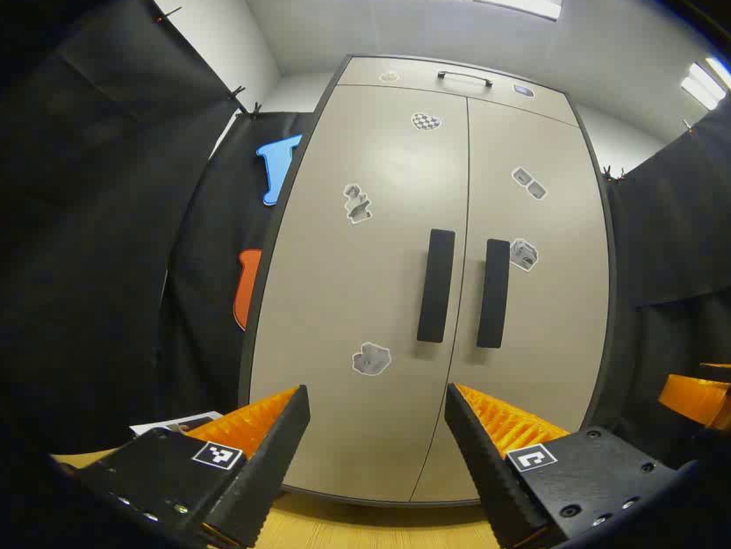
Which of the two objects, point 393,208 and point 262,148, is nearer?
point 393,208

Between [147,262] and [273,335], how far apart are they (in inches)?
22.65

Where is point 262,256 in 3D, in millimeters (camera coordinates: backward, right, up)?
(-336, -129, 24)

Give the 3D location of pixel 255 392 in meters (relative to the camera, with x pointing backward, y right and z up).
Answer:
(-0.309, -0.142, -0.169)

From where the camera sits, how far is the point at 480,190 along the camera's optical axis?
335 millimetres

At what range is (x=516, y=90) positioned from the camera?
378 mm

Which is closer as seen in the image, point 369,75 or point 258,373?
point 258,373

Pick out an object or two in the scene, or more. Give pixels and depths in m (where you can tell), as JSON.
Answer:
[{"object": "handles", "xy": [434, 285], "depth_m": 0.289}, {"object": "wooden tabletop", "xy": [371, 544]}, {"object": "shoe cabinet", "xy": [371, 298], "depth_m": 0.322}]

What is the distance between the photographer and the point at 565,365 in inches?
10.99

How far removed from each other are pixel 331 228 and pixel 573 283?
33.0cm

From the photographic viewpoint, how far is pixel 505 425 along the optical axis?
0.295ft

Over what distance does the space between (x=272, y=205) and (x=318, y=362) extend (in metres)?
0.69

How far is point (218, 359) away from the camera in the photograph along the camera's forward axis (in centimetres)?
71.4

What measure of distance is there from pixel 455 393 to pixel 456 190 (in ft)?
0.96

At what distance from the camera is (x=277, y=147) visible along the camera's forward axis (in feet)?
2.86

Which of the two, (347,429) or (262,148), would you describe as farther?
(262,148)

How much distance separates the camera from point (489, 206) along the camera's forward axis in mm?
330

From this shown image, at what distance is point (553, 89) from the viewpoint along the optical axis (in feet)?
1.22
